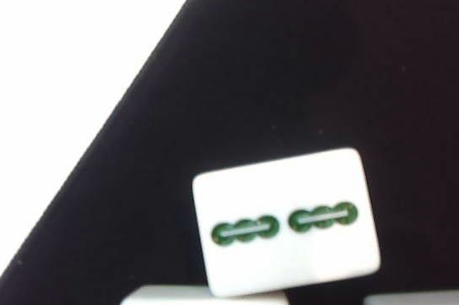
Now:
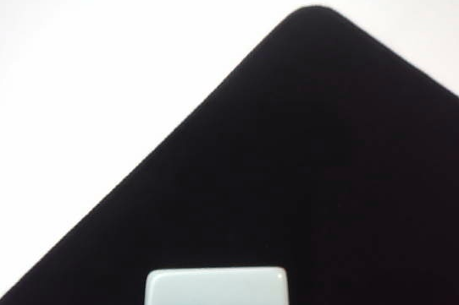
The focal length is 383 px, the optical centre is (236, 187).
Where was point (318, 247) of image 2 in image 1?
[382, 122]
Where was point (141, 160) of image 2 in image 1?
[152, 52]
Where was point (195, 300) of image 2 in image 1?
[255, 200]
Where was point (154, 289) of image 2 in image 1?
[204, 194]
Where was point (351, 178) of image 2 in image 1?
[414, 31]
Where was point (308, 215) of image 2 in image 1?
[365, 85]
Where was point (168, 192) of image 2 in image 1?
[192, 85]
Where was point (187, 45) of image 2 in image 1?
out of view
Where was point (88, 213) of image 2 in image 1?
[104, 125]
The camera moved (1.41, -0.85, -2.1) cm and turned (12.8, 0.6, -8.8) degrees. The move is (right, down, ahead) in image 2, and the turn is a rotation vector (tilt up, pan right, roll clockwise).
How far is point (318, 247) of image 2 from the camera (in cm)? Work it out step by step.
In image 1: (382, 122)
Lens distortion: small
Without the rotation = (382, 122) rotated by (-12.8, -0.6, 8.8) degrees = (378, 230)
Disparity in x = 378 - 318 = 60 px
Pixels from centre = 378 - 236 = 142 px
Depth = (focal length * move right - pixels from centre * move ahead) / disparity = (383 * 1.41 - 142 * (-2.1)) / 60 = (540.03 - (-298.2)) / 60 = 838.23 / 60 = 14.0 cm
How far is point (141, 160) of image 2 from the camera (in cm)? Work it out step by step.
In image 1: (152, 52)
Lens distortion: small
Without the rotation = (152, 52) rotated by (-12.8, -0.6, 8.8) degrees = (167, 131)
Disparity in y = 131 - 160 = -29 px
Pixels from centre = 131 - 187 = -56 px
Depth = (focal length * move down - pixels from centre * move ahead) / disparity = (383 * (-0.85) - (-56) * (-2.1)) / (-29) = (-325.55 - 117.6) / (-29) = -443.15 / (-29) = 15.3 cm
